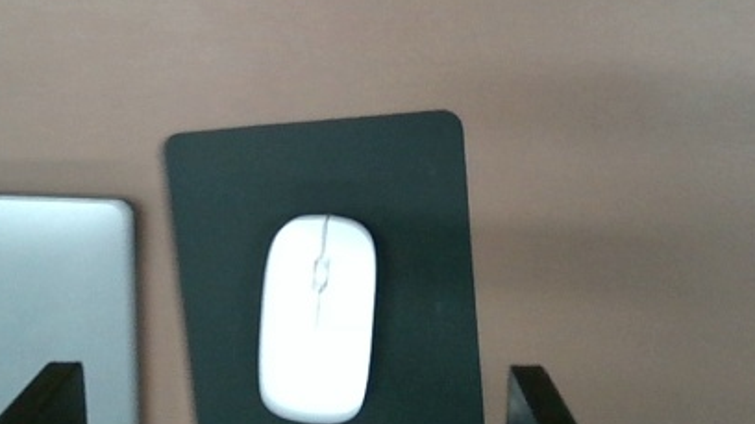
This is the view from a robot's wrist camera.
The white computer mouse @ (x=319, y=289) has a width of 6 centimeters.
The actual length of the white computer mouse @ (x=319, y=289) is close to 11 centimeters.
